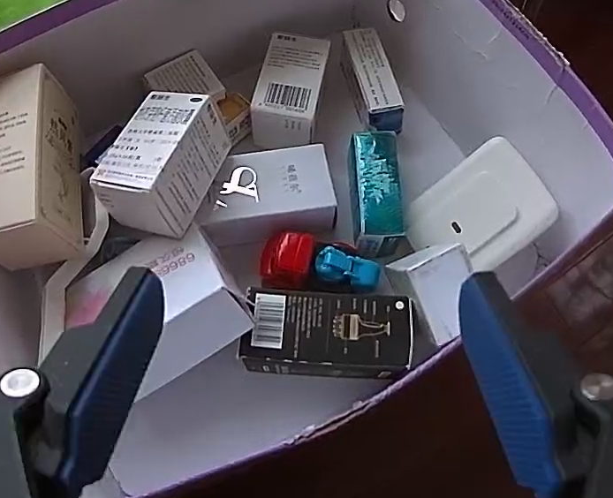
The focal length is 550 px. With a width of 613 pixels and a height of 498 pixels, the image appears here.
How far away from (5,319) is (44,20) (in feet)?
0.527

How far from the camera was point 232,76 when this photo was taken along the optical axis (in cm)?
36.7

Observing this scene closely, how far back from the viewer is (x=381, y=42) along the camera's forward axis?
0.349 metres

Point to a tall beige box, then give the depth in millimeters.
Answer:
[14,167], 237 millimeters

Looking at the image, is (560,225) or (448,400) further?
(448,400)

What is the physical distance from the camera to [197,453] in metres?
0.277

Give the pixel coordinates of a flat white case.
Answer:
(481, 202)

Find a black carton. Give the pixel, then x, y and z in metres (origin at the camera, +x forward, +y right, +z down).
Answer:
(330, 333), at (0.266, 0.012, 0.042)

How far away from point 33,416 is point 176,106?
22.2 centimetres

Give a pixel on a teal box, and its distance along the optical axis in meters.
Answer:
[376,179], 0.308 meters

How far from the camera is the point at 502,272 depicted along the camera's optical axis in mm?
312

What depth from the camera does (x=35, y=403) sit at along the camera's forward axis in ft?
0.243

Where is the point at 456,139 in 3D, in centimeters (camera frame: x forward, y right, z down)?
(35.2, 10.1, -7.1)

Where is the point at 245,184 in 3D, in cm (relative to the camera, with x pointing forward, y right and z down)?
(30.0, -3.4, -3.5)

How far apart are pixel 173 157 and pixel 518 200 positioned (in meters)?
0.186

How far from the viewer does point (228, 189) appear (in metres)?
0.298

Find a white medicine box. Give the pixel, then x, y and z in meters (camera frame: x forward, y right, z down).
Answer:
[162,167], at (0.246, -0.067, -0.037)

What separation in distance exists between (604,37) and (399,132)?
3.746ft

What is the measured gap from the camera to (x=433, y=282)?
262mm

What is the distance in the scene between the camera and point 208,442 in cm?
27.9

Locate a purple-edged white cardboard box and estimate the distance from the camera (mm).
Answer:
(562, 79), 245 mm

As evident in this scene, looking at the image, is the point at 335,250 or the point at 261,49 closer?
the point at 335,250

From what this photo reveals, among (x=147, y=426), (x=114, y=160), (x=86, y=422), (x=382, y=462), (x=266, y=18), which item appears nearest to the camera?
(x=86, y=422)
